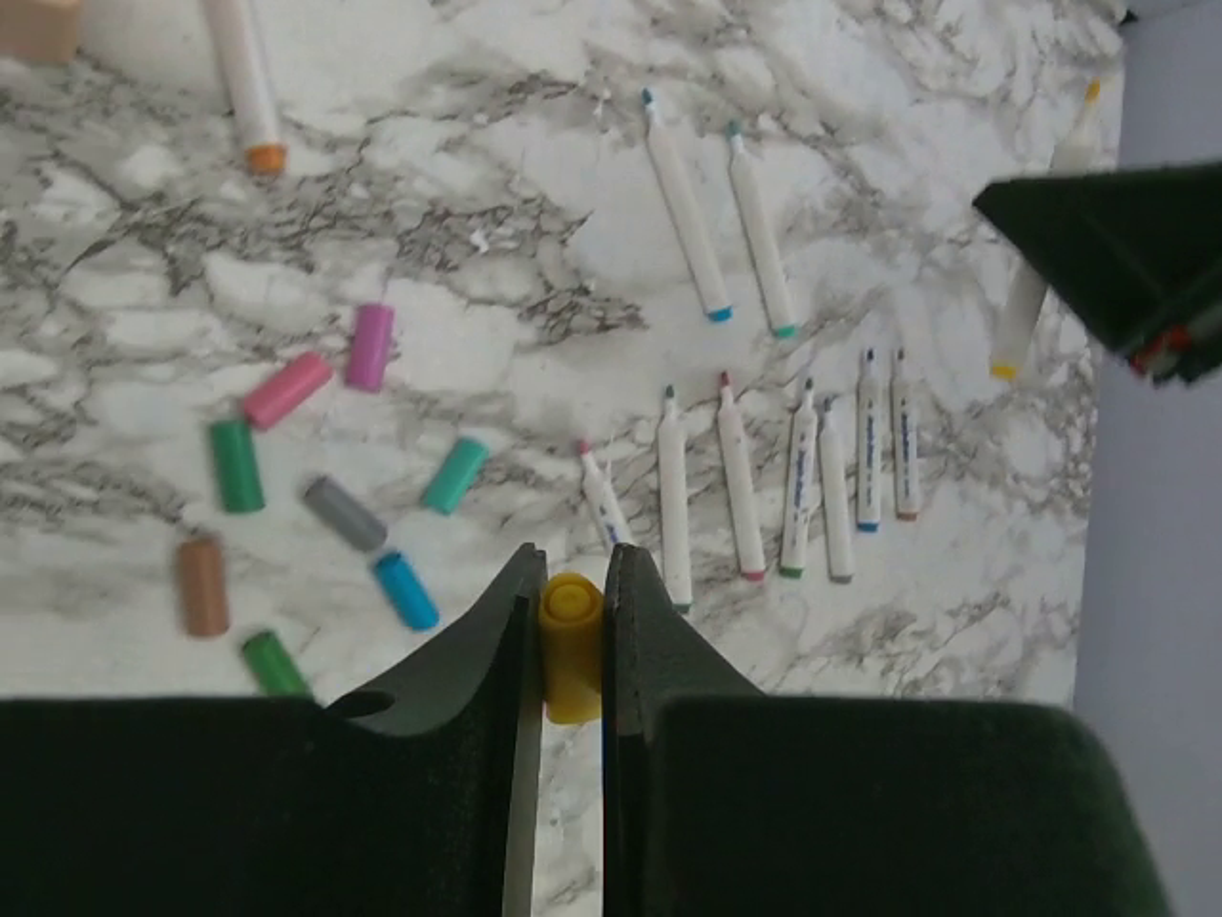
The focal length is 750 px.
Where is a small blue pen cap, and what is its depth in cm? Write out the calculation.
Position in the image: (455, 476)
Edge pixels: (434, 509), (477, 441)
Size in the image = √((477 − 434)² + (509 − 441)²) = 80 px
True size ≈ 3.1 cm
Depth = focal length × true size / size in the image = 750 × 3.1 / 80 = 29.1 cm
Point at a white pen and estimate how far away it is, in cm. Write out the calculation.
Position in the image: (676, 190)
Edge pixels: (642, 93), (723, 320)
Size in the image = √((723 − 642)² + (320 − 93)²) = 241 px
True size ≈ 11.0 cm
Depth = focal length × true size / size in the image = 750 × 11.0 / 241 = 34.2 cm
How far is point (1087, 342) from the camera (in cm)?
66.9
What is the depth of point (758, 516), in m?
0.410
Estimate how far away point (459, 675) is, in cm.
8.3
